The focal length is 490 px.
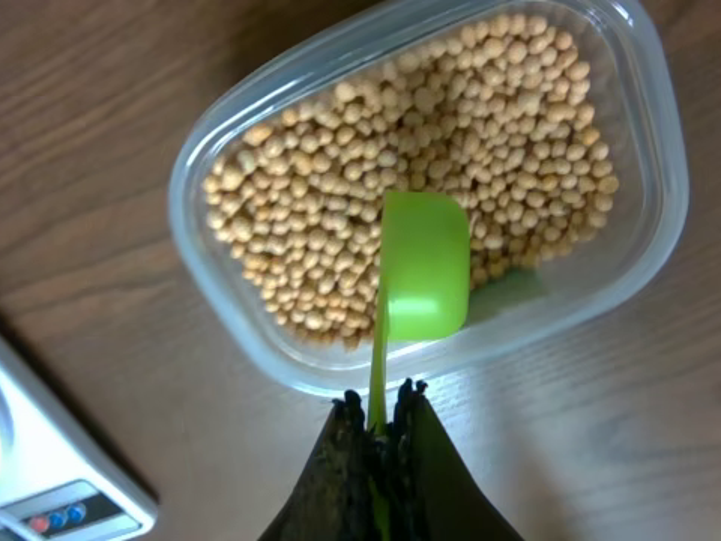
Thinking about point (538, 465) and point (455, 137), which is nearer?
point (455, 137)

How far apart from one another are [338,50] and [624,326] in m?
0.205

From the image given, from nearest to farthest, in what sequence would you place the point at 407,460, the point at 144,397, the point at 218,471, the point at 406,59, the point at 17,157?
1. the point at 407,460
2. the point at 406,59
3. the point at 17,157
4. the point at 144,397
5. the point at 218,471

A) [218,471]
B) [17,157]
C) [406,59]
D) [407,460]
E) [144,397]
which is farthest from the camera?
[218,471]

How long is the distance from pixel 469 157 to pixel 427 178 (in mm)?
17

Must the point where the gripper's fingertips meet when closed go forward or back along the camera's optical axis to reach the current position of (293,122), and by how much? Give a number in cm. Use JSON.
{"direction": "forward", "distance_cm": 6.3}

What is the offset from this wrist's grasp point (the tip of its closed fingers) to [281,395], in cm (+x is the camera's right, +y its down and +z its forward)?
(-4.6, 3.7, 18.4)

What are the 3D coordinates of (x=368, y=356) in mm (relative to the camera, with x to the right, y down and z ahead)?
(3, 34, 192)

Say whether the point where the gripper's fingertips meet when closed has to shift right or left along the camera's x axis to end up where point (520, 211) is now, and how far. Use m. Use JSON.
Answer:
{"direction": "right", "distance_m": 0.060}

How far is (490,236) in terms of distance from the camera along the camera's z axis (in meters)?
0.188

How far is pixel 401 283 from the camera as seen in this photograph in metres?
0.121

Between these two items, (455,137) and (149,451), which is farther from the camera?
(149,451)

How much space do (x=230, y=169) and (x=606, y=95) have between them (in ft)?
0.409

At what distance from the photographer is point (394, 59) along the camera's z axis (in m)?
0.153

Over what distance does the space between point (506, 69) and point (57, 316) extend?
25.1 centimetres

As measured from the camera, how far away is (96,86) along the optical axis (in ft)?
0.698

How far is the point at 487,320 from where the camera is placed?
0.179m

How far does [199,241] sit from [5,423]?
0.184 metres

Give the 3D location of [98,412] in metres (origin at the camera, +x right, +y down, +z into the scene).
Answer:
(-0.154, 0.083, 0.288)

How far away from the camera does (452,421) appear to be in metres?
0.282

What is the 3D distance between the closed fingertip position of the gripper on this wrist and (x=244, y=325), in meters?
0.093

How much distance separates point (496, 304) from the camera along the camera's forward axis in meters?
0.183

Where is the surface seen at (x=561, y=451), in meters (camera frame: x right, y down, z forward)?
(0.120, 0.108, 0.288)

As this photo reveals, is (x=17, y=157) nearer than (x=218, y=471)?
Yes

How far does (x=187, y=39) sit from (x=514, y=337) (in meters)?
0.178

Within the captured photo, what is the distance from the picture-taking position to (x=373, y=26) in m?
0.139

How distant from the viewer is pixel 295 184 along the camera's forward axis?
0.551 feet
